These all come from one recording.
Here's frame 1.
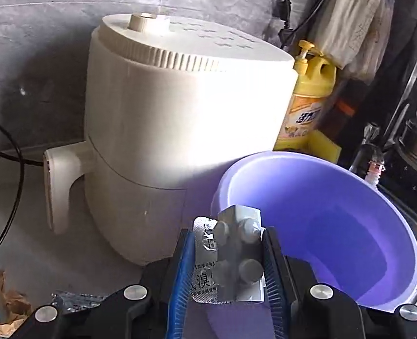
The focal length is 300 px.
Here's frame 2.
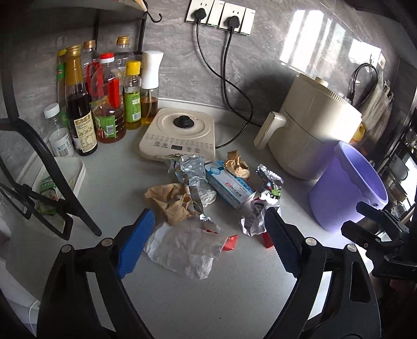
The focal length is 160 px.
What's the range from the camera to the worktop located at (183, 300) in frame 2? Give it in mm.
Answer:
165mm
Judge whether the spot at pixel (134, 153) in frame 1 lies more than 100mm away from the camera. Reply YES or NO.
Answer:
YES
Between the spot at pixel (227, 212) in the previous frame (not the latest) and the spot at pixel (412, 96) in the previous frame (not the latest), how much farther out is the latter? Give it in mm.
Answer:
478mm
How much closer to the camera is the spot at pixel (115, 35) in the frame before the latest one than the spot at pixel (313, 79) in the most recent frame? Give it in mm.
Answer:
176mm
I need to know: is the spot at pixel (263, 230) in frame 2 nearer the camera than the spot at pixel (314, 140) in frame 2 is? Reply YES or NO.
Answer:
YES
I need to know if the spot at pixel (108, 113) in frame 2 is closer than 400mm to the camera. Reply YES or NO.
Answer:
YES
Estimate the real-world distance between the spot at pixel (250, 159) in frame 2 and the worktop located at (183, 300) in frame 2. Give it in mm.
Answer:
358mm
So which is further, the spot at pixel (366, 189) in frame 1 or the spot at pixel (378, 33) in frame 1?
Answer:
the spot at pixel (378, 33) in frame 1
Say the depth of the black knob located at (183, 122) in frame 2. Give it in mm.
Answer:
403mm
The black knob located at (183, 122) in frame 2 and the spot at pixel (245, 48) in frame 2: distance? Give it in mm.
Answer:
282mm
